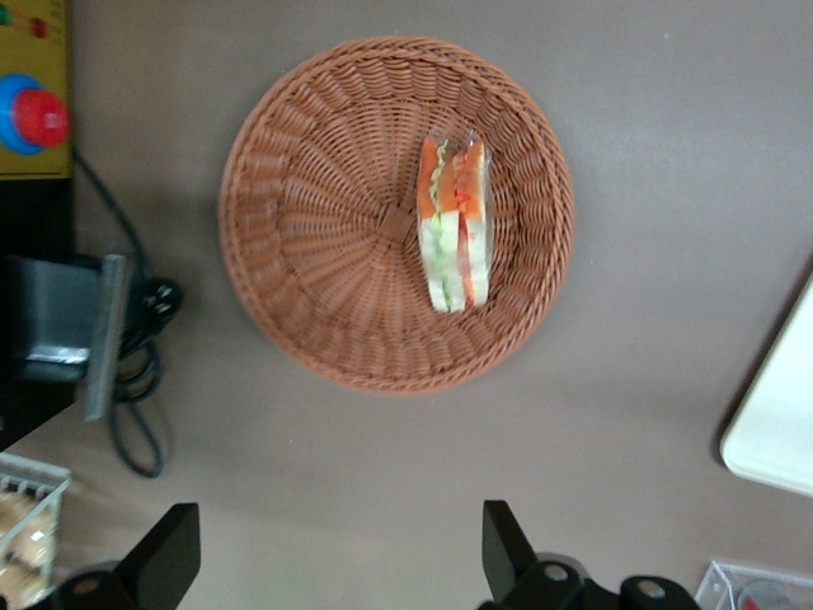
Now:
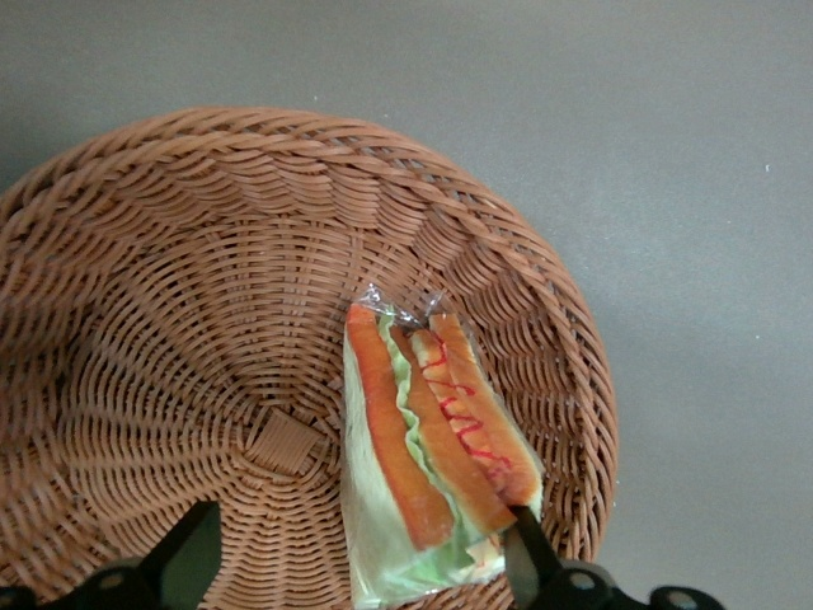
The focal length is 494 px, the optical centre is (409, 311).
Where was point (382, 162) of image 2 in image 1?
[436, 55]
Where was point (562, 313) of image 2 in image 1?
[534, 125]
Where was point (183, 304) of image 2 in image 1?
[339, 151]
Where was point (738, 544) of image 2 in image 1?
[672, 280]
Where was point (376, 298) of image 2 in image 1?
[436, 134]
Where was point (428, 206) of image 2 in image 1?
[461, 77]
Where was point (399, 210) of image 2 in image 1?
[447, 83]
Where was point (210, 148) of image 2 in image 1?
[354, 60]
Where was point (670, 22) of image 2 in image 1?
out of view
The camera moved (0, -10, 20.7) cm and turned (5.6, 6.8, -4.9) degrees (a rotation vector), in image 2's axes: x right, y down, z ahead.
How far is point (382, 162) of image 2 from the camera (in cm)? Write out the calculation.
Match in image 1: (436, 55)
Lens distortion: small
Corrected for the turn = (436, 55) rotated by (-5.6, -6.8, 4.9) degrees = (396, 114)
Shift in y = 114 − 162 = -48 px
Pixels from centre = 114 − 311 = -197 px
Depth = (focal length × move down − pixels from centre × move ahead) ÷ shift = (494 × (-10) − (-197) × 20.7) ÷ (-48) = (-4940 − (-4077.9)) ÷ (-48) = -862.1 ÷ (-48) = 18.0 cm
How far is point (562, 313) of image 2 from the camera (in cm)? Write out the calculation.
Match in image 1: (534, 125)
Lens distortion: small
Corrected for the turn = (534, 125) rotated by (-5.6, -6.8, 4.9) degrees = (483, 190)
Shift in y = 190 − 313 = -123 px
Pixels from centre = 190 − 311 = -121 px
Depth = (focal length × move down − pixels from centre × move ahead) ÷ shift = (494 × (-10) − (-121) × 20.7) ÷ (-123) = (-4940 − (-2504.7)) ÷ (-123) = -2435.3 ÷ (-123) = 19.8 cm
